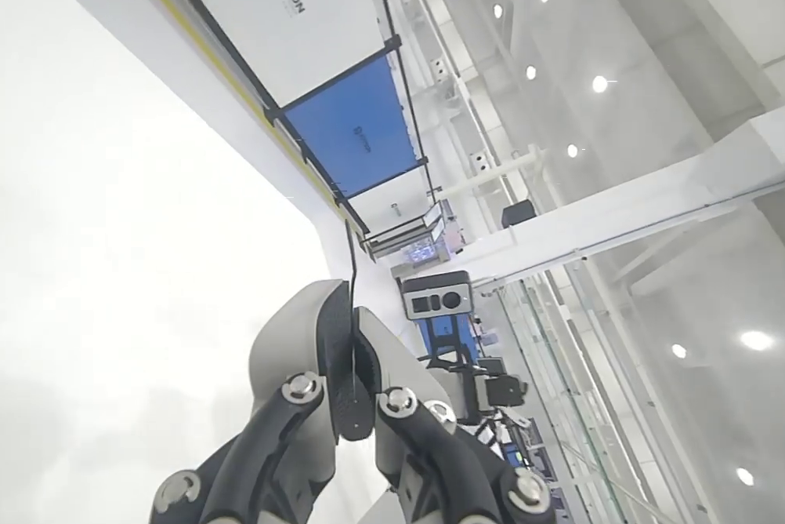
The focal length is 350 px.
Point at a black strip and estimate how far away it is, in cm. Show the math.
Position in the image: (392, 44)
Edge pixels: (293, 108), (399, 40)
Apparent size = √((399 − 293)² + (108 − 40)²) = 126 px
Actual size ≈ 81.1 cm
Depth = focal length × actual size ÷ apparent size = 350 × 81.1 ÷ 126 = 225.3 cm
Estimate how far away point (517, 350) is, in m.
4.714
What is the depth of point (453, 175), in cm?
442.4
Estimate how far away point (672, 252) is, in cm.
359.1
